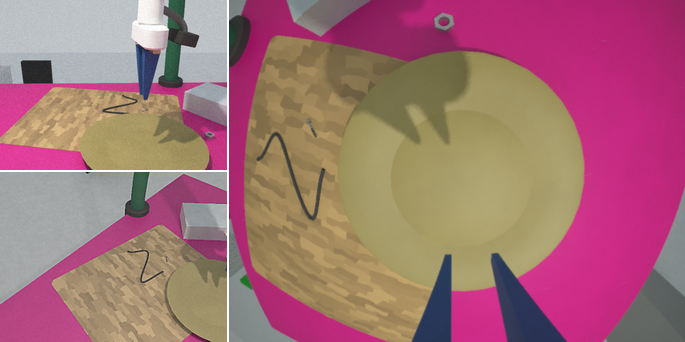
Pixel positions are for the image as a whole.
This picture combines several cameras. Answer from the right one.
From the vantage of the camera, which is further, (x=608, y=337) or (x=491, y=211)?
(x=608, y=337)

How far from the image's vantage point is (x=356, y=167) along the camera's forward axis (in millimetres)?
219

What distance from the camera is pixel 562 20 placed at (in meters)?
0.196

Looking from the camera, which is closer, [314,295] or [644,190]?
[644,190]

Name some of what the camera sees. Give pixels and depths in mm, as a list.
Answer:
- plate (460,169): 230 mm
- bolt (308,123): 218 mm
- nut (442,19): 196 mm

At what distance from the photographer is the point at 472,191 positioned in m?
0.236

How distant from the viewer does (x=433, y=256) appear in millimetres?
248

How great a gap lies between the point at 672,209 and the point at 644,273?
0.434 ft

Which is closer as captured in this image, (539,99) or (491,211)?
(539,99)

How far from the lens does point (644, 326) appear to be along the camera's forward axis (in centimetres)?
83.7

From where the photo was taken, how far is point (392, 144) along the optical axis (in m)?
0.223

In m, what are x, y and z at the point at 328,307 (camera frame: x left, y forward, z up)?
(0.227, 0.289, -0.241)

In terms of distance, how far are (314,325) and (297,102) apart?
1.402 feet

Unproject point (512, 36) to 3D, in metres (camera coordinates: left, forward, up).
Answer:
(-0.059, 0.203, 0.147)

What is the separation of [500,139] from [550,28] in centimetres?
14.7

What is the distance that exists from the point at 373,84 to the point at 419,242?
18.6 cm

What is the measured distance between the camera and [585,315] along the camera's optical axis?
0.965 feet

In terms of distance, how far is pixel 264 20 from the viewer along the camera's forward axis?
0.186 metres
